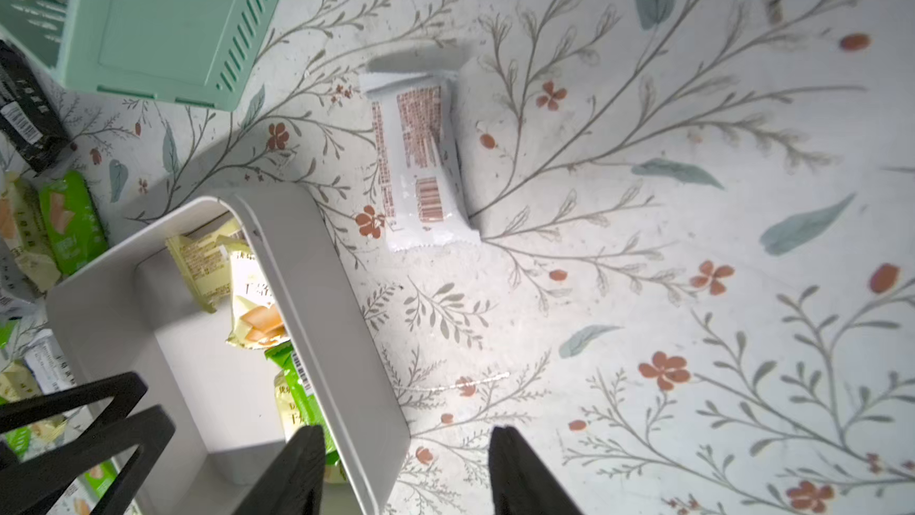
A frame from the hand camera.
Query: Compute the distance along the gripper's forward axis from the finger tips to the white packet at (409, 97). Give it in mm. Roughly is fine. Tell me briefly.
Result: Approximately 117 millimetres.
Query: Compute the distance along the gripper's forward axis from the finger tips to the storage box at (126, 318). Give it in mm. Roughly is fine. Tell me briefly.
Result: Approximately 154 millimetres.
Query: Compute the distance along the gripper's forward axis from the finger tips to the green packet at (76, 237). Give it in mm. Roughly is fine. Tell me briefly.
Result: Approximately 185 millimetres.
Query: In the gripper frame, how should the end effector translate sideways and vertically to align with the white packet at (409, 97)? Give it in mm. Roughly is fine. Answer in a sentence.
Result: To center the white packet at (409, 97) on the tool axis, the gripper moves 2 millimetres to the left and 71 millimetres up.
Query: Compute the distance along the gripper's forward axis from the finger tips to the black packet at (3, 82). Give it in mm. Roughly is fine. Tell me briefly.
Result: Approximately 221 millimetres.
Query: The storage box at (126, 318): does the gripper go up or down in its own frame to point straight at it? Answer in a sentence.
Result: For pointing at the storage box at (126, 318), the required vertical shift in the tool frame is down.
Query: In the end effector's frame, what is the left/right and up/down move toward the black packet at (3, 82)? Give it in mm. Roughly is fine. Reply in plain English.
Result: 308 millimetres to the left and 71 millimetres up in the gripper's frame.
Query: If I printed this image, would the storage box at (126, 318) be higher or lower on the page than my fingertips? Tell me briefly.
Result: In the image, the storage box at (126, 318) appears higher than the fingertips.
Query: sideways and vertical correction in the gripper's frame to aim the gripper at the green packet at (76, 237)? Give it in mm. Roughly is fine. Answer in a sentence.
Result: To line the gripper up with the green packet at (76, 237) in its own frame, it should move 264 millimetres to the left and 33 millimetres down.
